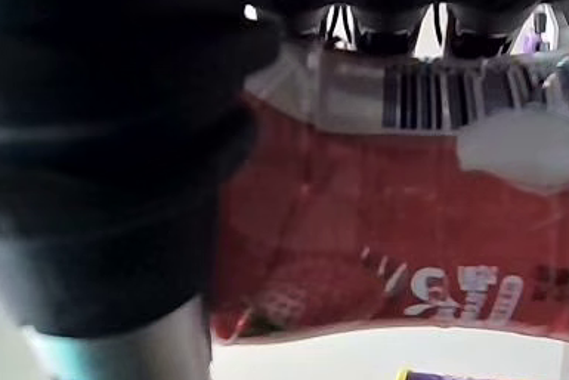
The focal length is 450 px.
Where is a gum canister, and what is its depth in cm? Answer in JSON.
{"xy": [473, 207], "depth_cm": 8.5}
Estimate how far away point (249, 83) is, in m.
0.080
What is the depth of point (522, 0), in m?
0.090
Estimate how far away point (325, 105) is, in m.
0.089
